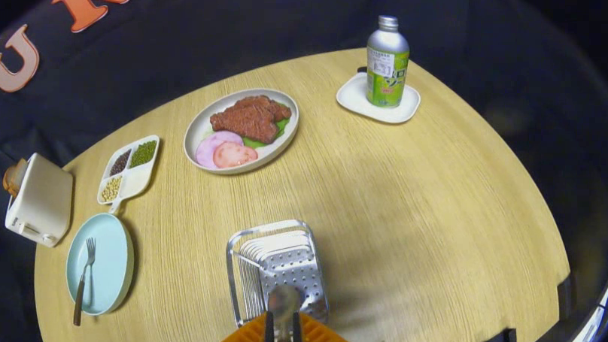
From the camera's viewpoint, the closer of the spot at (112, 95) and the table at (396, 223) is the table at (396, 223).
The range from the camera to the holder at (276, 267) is 27 centimetres.
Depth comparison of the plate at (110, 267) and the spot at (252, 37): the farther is the spot at (252, 37).
